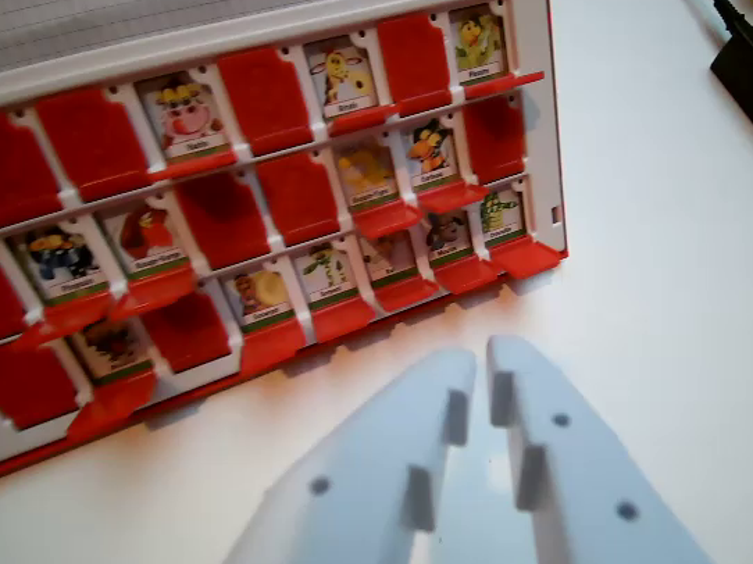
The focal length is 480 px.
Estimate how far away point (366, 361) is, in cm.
24.1
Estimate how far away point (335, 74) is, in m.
0.198
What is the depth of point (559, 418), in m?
0.079
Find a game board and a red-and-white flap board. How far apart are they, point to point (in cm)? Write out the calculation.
Game board: at (532, 146), depth ≈ 23.1 cm
Red-and-white flap board: at (282, 188), depth ≈ 20.0 cm
Difference across the image ≈ 11.4 cm
Depth difference = 23.1 - 20.0 = 3.1 cm
Straight-line distance = √(difference across the image² + depth difference²) = √(11.4² + 3.1²) = 11.8 cm
